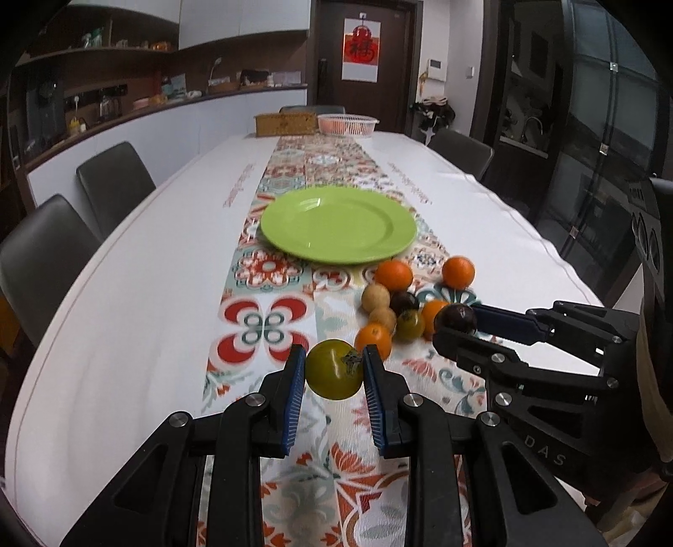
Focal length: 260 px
**Question:** How much distance separates the camera from pixel 408,308? No need to be exact. Say it as you would aloud.
**Answer:** Twenty-four centimetres

**Question:** What's the range from the camera to pixel 349,76? No need to be exact. Say it as you would aloud.
**Answer:** One hundred eighty centimetres

**Question:** How far does pixel 408,406 lie from the point of view of this shot? No need to be exact. Say it as you would aloud.
**Answer:** Seven centimetres

**Question:** How far does pixel 408,308 sit from pixel 425,382? No need to be exact. Say it as you would aloud.
**Answer:** Seven centimetres

**Question:** need distance pixel 408,406 to pixel 436,265
No need to be exact. Say it as you would aloud.
**Answer:** Twenty-seven centimetres

**Question:** Roughly how far is pixel 224,102 from pixel 349,76 in the actual scene? No need to be exact. Say it as you would aloud.
**Answer:** One hundred fifteen centimetres

**Question:** What's the camera's distance to pixel 425,382? No need to be exact. Say it as you would aloud.
**Answer:** Twenty centimetres

